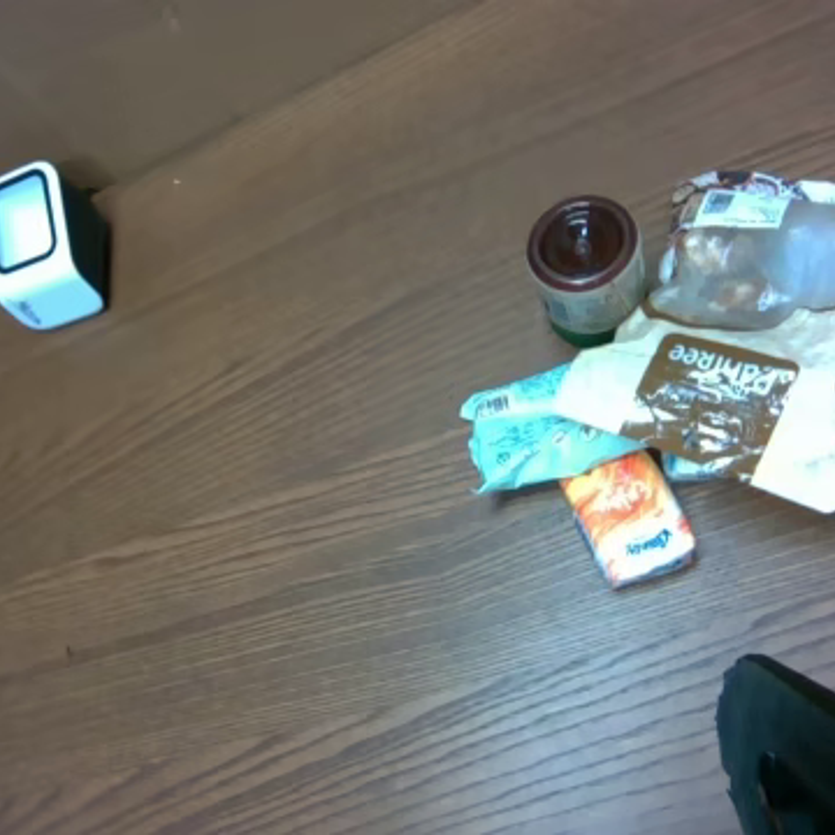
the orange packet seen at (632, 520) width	5 centimetres
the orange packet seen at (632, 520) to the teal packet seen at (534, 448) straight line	7 centimetres
